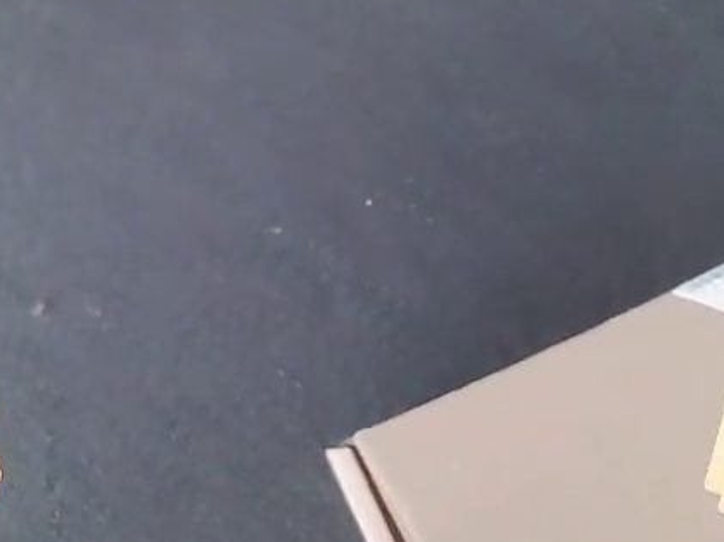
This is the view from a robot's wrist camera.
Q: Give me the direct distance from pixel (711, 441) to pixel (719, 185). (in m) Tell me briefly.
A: approx 0.152 m
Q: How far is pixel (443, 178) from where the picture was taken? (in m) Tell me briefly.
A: It's about 0.349 m away.
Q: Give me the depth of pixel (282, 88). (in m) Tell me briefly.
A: Pixel (282, 88) sits about 0.361 m away.
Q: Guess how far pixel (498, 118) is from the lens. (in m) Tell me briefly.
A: Estimated at 0.356 m.
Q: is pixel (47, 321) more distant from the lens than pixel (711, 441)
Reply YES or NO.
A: YES.
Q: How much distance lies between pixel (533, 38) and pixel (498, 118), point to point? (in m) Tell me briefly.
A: 0.040 m
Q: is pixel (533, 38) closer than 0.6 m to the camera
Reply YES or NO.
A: YES.
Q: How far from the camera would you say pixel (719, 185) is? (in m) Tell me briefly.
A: Close to 0.347 m.
